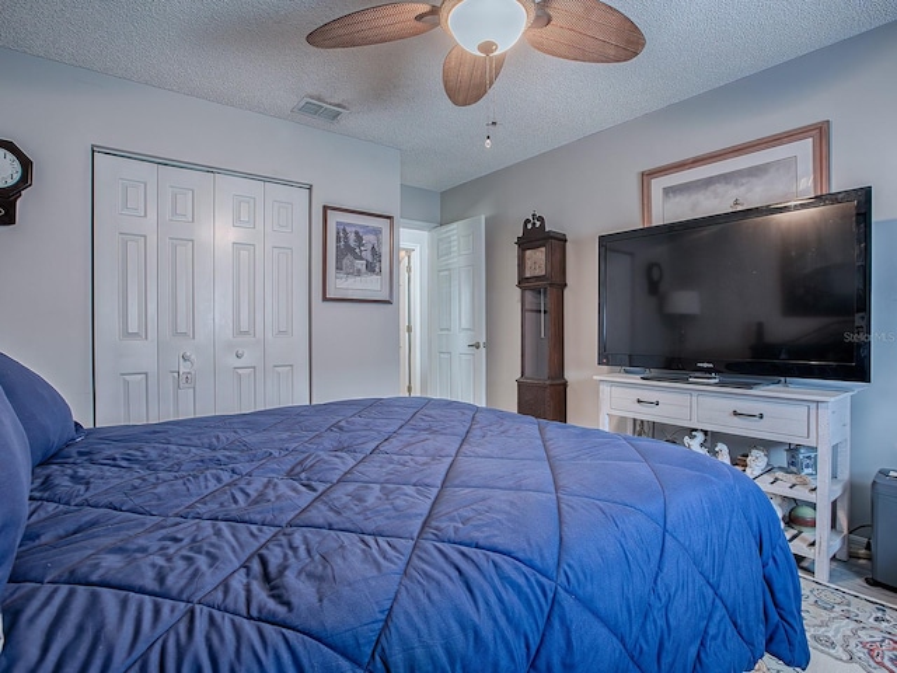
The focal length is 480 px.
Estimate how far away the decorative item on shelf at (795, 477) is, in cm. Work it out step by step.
Edges: (774, 475), (812, 482)
Physical size ≈ 18.6 cm
Size in pixels = √((812 - 774)² + (482 - 475)²) = 39 px
Depth = focal length · physical size / size in pixels = 480 · 18.6 / 39 = 228.9 cm
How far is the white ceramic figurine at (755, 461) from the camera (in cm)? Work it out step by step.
Edges: (755, 447), (755, 478)
Physical size ≈ 15.4 cm
Size in pixels = 478 - 447 = 31 px
Depth = focal length · physical size / size in pixels = 480 · 15.4 / 31 = 238.5 cm
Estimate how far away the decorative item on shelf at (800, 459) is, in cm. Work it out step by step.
Edges: (786, 460), (817, 460)
Physical size ≈ 15.0 cm
Size in pixels = 817 - 786 = 31 px
Depth = focal length · physical size / size in pixels = 480 · 15.0 / 31 = 232.3 cm
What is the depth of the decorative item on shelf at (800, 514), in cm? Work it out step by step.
Edges: (788, 515), (815, 515)
Physical size ≈ 13.1 cm
Size in pixels = 815 - 788 = 27 px
Depth = focal length · physical size / size in pixels = 480 · 13.1 / 27 = 232.9 cm
